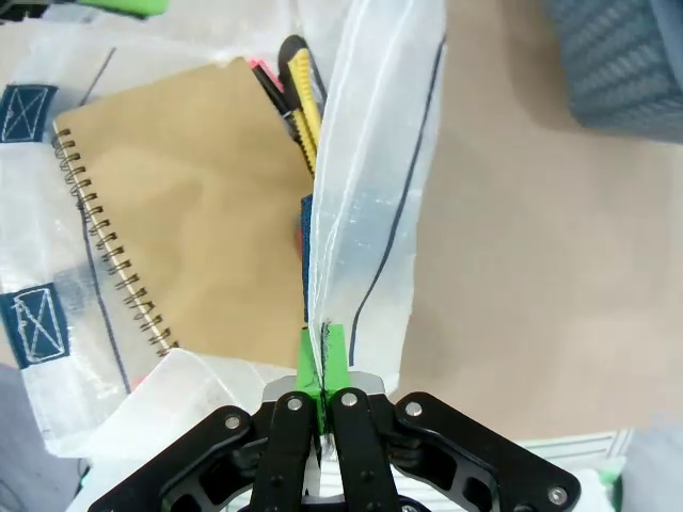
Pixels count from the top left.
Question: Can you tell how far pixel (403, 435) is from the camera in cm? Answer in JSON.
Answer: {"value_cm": 9.6}

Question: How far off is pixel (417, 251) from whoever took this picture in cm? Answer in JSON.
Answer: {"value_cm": 35.0}

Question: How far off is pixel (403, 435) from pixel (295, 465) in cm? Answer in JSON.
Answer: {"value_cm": 3.2}

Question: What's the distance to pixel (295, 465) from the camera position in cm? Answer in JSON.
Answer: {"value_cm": 8.0}

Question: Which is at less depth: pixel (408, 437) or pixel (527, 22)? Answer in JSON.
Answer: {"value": "pixel (408, 437)"}

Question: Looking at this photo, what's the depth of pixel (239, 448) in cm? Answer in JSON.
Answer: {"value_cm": 9.2}

